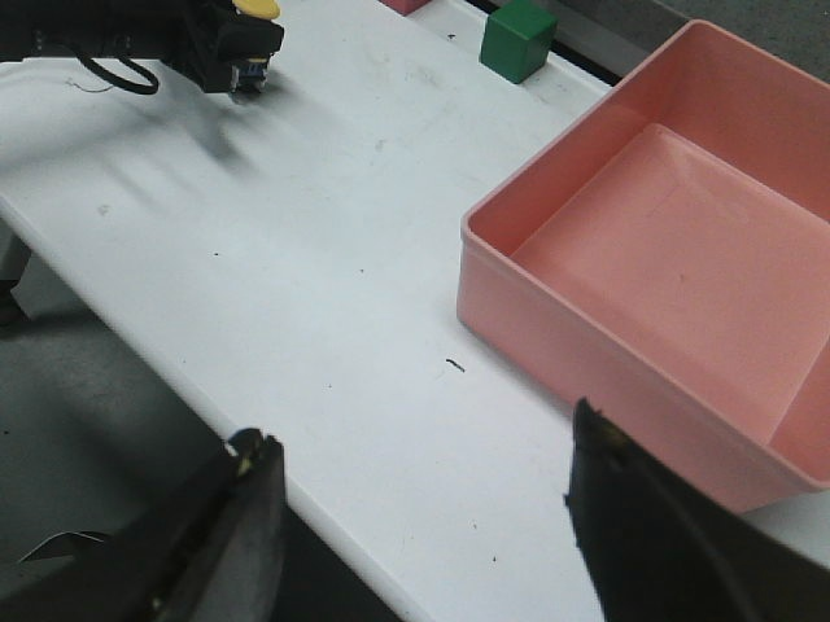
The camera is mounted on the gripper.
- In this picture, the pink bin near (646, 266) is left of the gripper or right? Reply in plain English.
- The answer is right.
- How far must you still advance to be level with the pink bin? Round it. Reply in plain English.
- Roughly 38 centimeters ahead of the tips.
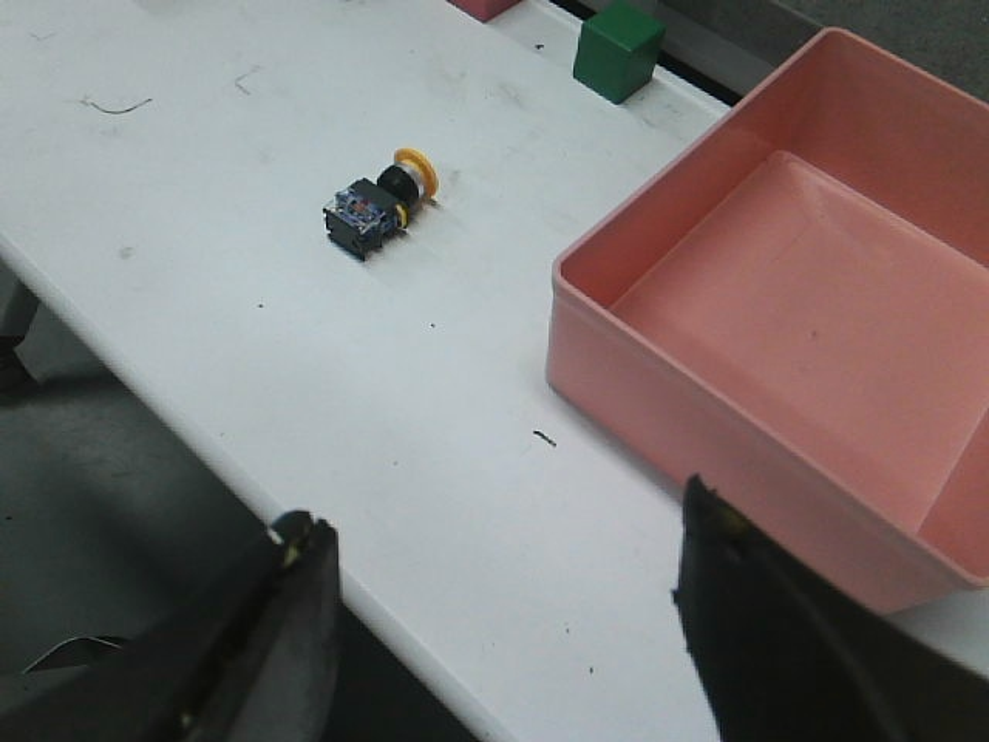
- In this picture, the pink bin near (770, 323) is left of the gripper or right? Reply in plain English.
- The answer is right.
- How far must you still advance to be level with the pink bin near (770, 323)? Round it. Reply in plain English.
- Roughly 37 centimeters ahead of the tips.
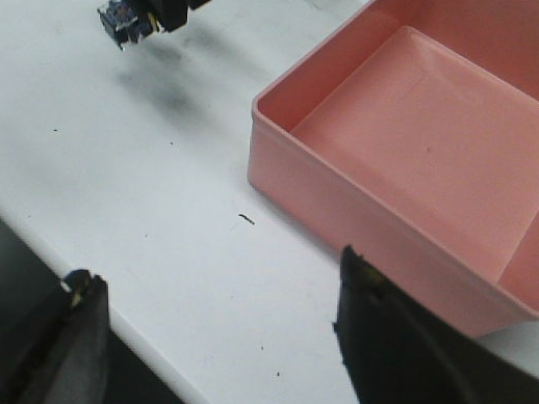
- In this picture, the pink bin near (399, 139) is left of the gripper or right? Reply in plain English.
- The answer is right.
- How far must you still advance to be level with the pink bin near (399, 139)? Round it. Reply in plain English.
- Roughly 38 centimeters ahead of the tips.
